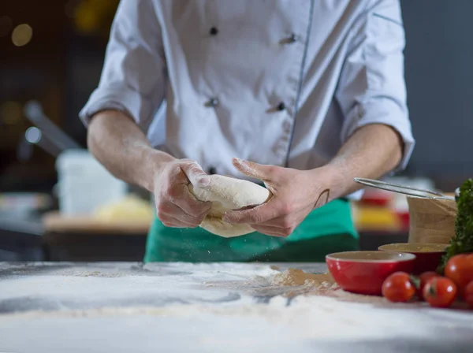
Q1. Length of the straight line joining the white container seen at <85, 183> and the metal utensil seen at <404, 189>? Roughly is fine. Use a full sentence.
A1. The metal utensil seen at <404, 189> lies at a distance from the white container seen at <85, 183> of about 1.7 meters.

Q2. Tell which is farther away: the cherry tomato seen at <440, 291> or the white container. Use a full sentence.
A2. For the cherry tomato seen at <440, 291> versus the white container, the deeper object is the white container.

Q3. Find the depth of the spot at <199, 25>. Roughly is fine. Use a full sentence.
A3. Relative to the camera, the spot at <199, 25> sits at a depth of 1.9 meters.

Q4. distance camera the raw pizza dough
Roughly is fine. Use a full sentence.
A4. Relative to the camera, the raw pizza dough sits at a depth of 1.5 meters.

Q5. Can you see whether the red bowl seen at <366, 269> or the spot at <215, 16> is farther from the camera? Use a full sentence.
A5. Comparing the red bowl seen at <366, 269> with the spot at <215, 16>, the object at greater depth is the spot at <215, 16>.

